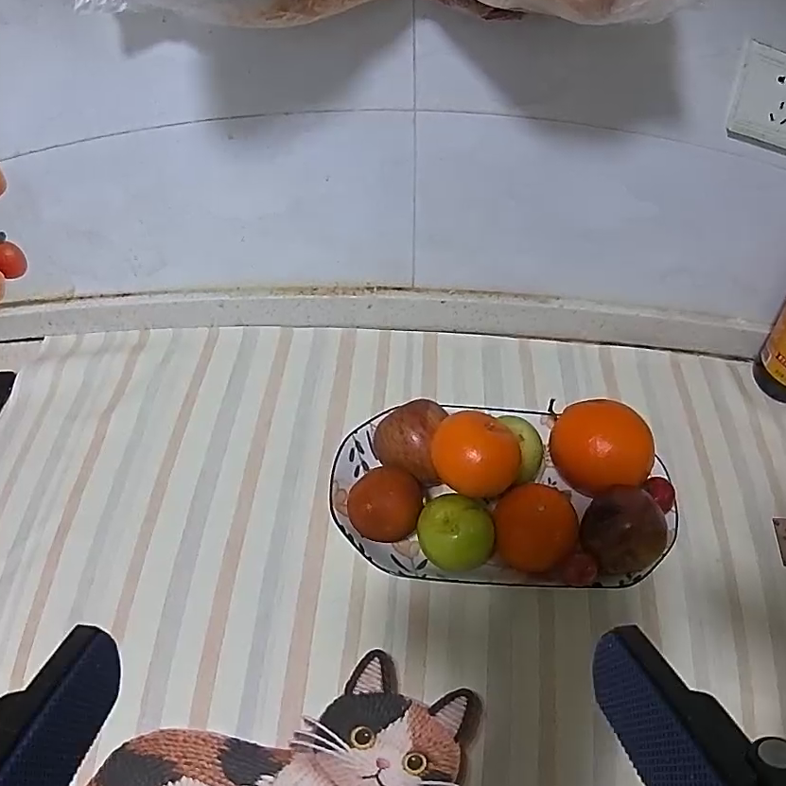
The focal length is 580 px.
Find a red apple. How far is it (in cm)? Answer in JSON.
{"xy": [411, 438], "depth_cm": 41.3}
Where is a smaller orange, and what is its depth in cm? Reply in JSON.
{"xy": [476, 453], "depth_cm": 36.8}
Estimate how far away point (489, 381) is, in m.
0.530
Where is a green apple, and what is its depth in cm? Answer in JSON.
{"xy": [455, 531], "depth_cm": 37.2}
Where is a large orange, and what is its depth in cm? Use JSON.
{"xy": [602, 445], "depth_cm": 39.5}
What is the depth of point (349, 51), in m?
0.354
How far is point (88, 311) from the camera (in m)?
0.581
